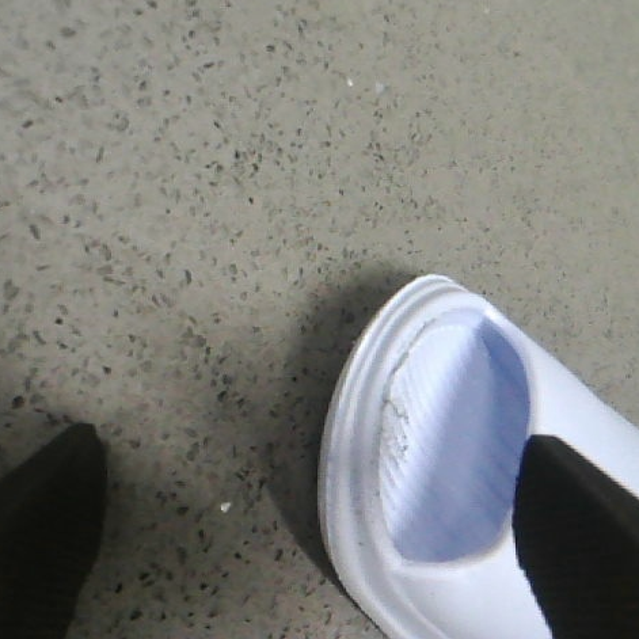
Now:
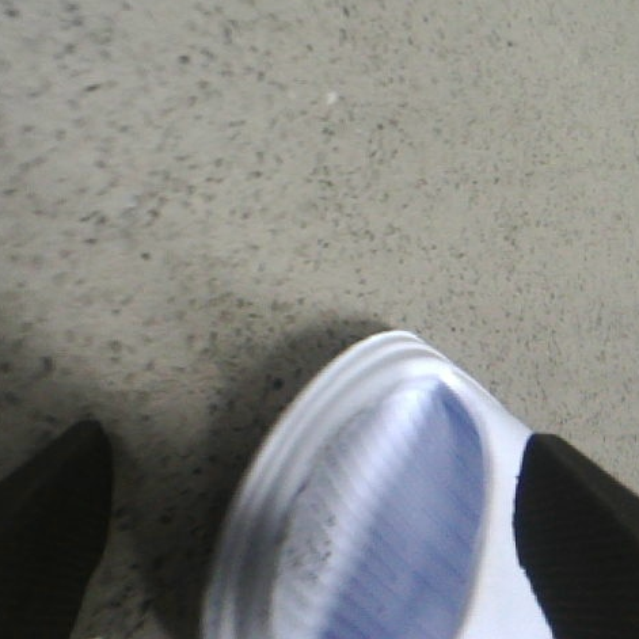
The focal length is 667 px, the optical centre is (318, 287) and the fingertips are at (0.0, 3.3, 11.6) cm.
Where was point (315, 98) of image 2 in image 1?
[367, 86]
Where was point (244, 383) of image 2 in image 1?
[323, 314]
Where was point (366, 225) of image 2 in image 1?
[411, 195]
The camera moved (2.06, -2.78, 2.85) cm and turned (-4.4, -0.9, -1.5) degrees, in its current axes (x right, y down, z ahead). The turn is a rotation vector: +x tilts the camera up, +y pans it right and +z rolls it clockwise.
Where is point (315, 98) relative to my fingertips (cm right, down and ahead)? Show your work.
In image 1: (367, 86)
Lens distortion: small
Corrected for the turn = (367, 86) rotated by (4.4, 0.9, 1.5) degrees = (385, 30)
Disparity in x = 385 - 315 = 70 px
Pixels from centre = 385 - 318 = 67 px
Depth = (focal length * move right - pixels from centre * move ahead) / disparity = (667 * 2.06 - 67 * 2.85) / 70 = (1374.02 - 190.95) / 70 = 1183.07 / 70 = 16.9 cm
Right of the camera = (x - centre x) * depth / focal length = (315 - 318) * 16.9 / 667 = -0.1 cm
Down from the camera = (y - centre y) * depth / focal length = (98 - 287) * 16.9 / 667 = -4.8 cm
Offset = (right, down, depth) - fingertips = (-0.1, -4.8, 16.9) - (0.0, 3.3, 11.6) = (-0.1, -8.1, 5.3) cm
If I closed now, would that point be between the fingertips? no
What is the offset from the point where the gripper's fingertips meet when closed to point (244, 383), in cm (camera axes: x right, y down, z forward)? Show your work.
In image 1: (323, 314)
Lens distortion: small
Corrected for the turn = (323, 314) rotated by (4.4, 0.9, 1.5) degrees = (333, 263)
Disparity in y = 263 - 383 = -120 px
Pixels from centre = 263 - 287 = -24 px
Depth = (focal length * move down - pixels from centre * move ahead) / disparity = (667 * (-2.78) - (-24) * 2.85) / (-120) = (-1854.26 - (-68.4)) / (-120) = -1785.86 / (-120) = 14.9 cm
Right of the camera = (x - centre x) * depth / focal length = (244 - 318) * 14.9 / 667 = -1.7 cm
Down from the camera = (y - centre y) * depth / focal length = (383 - 287) * 14.9 / 667 = 2.1 cm
Offset = (right, down, depth) - fingertips = (-1.7, 2.1, 14.9) - (0.0, 3.3, 11.6) = (-1.7, -1.2, 3.3) cm
If I closed now, would that point be between the fingertips? no
